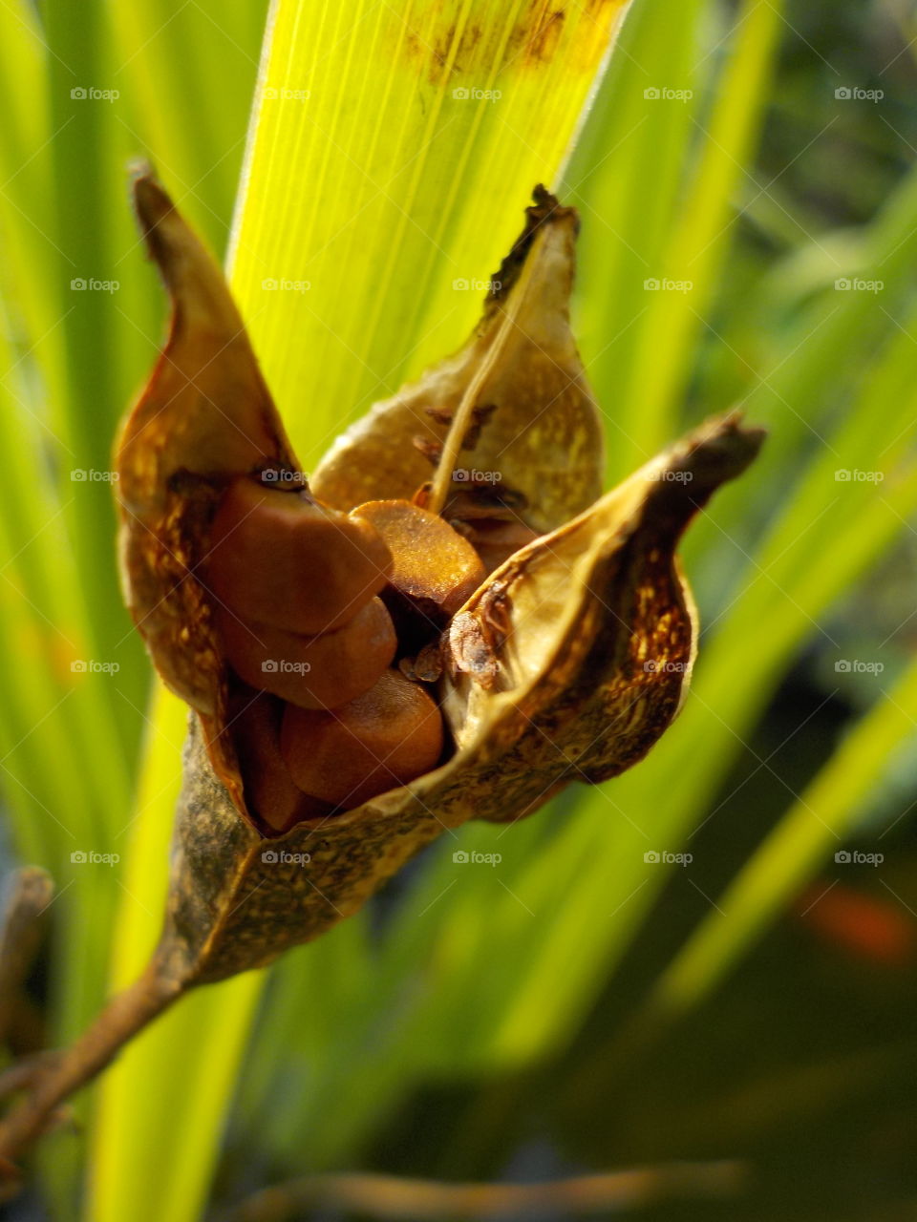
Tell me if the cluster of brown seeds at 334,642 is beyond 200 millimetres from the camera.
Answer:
no
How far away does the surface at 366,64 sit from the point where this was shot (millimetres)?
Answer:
91 millimetres from the camera.
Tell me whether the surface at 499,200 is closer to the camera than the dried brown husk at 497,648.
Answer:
no
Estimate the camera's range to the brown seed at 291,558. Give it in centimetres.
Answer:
Maybe 7.7 centimetres.
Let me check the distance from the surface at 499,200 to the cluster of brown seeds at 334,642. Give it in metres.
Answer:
Roughly 0.039 metres in a straight line.
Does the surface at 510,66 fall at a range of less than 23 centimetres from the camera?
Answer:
yes
